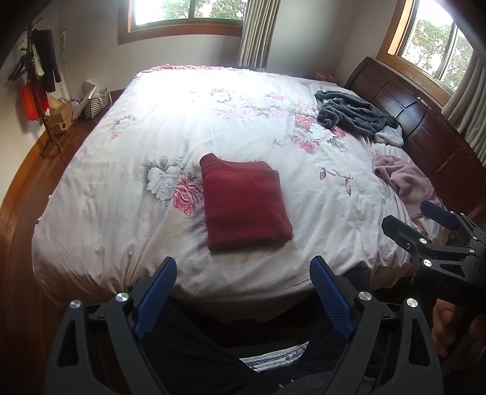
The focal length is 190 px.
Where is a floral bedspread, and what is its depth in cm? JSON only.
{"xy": [125, 206], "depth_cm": 46.9}
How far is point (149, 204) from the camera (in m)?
0.49
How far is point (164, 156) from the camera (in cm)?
60.7
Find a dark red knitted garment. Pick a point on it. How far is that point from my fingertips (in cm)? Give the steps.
Where the fingertips would meet: at (242, 255), depth ≈ 13.1 cm
Dark red knitted garment: at (243, 202), depth ≈ 51.6 cm
Forward = object depth − fingertip depth = 51.6 − 13.1 = 38.5 cm
Right of the fingertips ≈ 0.2 cm
Down from the fingertips ≈ -4.8 cm
Total distance = √(forward² + right² + down²) = √(38.5² + 0.2² + (-4.8)²) = 38.8 cm
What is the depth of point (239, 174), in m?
0.57
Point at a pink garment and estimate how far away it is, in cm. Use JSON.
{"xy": [400, 177], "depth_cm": 66.8}
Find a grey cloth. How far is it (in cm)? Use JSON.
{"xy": [353, 113], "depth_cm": 91.5}
